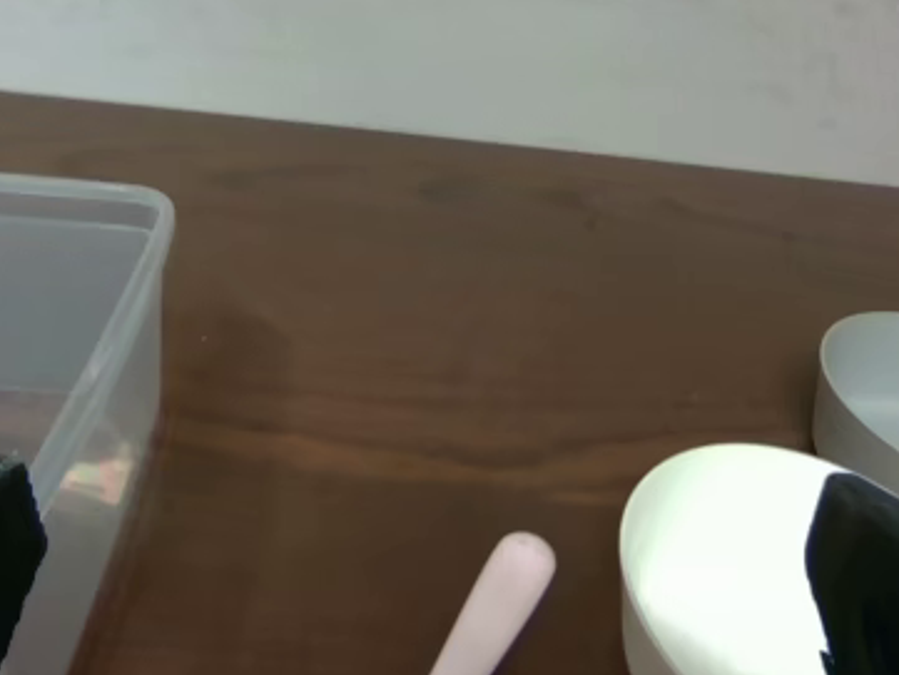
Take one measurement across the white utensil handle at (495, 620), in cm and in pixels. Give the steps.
Actual size ≈ 2.0 cm
Edges: (465, 603), (519, 634)
Size in pixels = √((519 − 465)² + (634 − 603)²) = 62 px
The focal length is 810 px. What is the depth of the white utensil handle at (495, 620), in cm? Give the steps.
Depth = focal length × actual size / size in pixels = 810 × 2.0 / 62 = 26.1 cm
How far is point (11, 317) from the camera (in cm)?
32.3
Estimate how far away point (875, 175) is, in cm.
61.4
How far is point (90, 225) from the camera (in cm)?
30.3
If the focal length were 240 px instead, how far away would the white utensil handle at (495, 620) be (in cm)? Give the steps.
Depth = focal length × actual size / size in pixels = 240 × 2.0 / 62 = 7.7 cm
